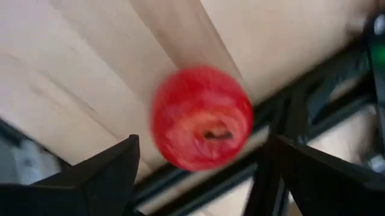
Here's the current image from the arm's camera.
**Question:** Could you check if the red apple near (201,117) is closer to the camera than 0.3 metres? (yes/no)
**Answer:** Yes.

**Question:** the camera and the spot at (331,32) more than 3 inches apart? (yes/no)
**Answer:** Yes.

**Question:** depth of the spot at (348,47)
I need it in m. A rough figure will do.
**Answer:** 0.19 metres.

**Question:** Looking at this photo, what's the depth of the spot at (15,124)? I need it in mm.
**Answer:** 169 millimetres.

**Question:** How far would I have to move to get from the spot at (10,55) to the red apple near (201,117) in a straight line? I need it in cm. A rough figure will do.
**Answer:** 15 centimetres.

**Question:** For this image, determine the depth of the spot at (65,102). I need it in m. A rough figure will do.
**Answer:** 0.17 metres.

